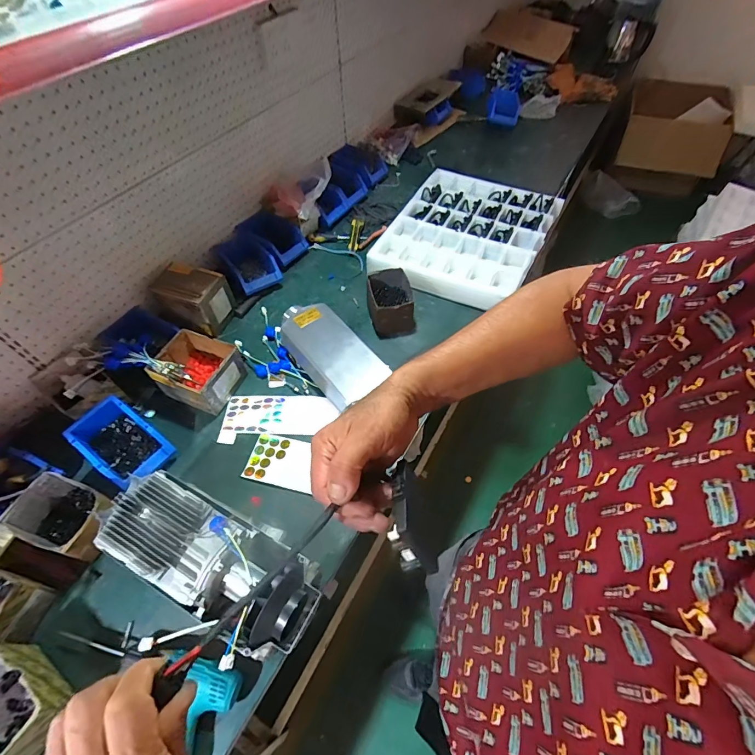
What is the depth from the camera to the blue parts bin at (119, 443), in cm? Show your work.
Edge pixels: (88, 411), (151, 473)
True size parallel to the image plane ≈ 17.8 cm
Size in pixels = √((151 − 88)² + (473 − 411)²) = 88 px
Focal length ≈ 390 px
Depth = focal length × true size ÷ size in pixels = 390 × 17.8 ÷ 88 = 78.9 cm
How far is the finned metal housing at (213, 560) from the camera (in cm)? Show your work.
Edge pixels: (97, 548), (291, 550)
True size parallel to the image plane ≈ 29.4 cm
Size in pixels = √((291 − 97)² + (550 − 548)²) = 194 px
Depth = focal length × true size ÷ size in pixels = 390 × 29.4 ÷ 194 = 59.1 cm
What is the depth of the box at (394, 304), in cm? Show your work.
Edge pixels: (390, 268), (390, 338)
True size parallel to the image plane ≈ 18.5 cm
Size in pixels = 338 − 268 = 70 px
Depth = focal length × true size ÷ size in pixels = 390 × 18.5 ÷ 70 = 103.1 cm
